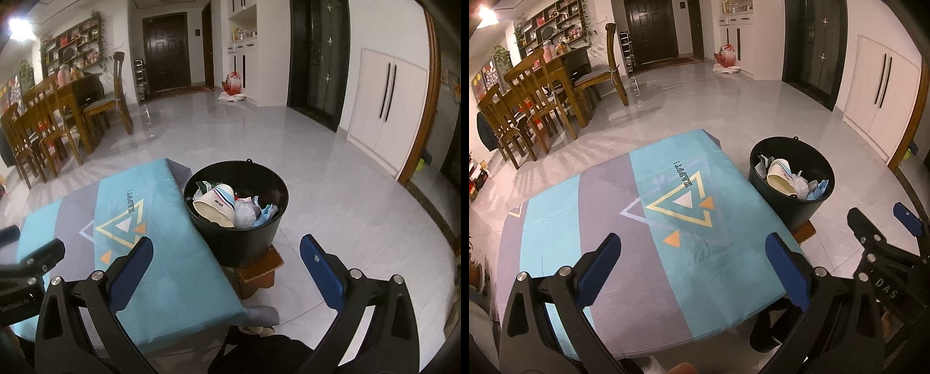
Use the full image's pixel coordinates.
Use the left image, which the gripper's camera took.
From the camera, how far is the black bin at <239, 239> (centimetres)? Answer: 31.2 cm
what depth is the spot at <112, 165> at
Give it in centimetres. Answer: 117.3 cm
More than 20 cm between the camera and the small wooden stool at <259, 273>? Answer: yep
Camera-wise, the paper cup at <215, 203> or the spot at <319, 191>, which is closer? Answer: the paper cup at <215, 203>
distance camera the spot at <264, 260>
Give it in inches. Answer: 16.7 in
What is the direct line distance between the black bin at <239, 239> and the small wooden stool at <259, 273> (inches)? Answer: 6.4 in
